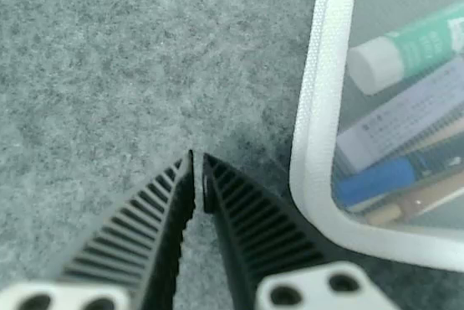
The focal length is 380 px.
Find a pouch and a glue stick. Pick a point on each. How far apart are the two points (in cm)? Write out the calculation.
Pouch: pixel (313, 100), depth ≈ 14.7 cm
Glue stick: pixel (425, 41), depth ≈ 15.6 cm
Offset across the image ≈ 5.4 cm
Depth offset = 15.6 - 14.7 = 0.9 cm
Total distance = √(offset across the image² + depth offset²) = √(5.4² + 0.9²) = 5.5 cm
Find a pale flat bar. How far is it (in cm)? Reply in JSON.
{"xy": [408, 121], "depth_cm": 15.3}
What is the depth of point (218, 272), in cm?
15.1
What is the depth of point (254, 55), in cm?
16.6
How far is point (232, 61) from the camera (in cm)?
16.6
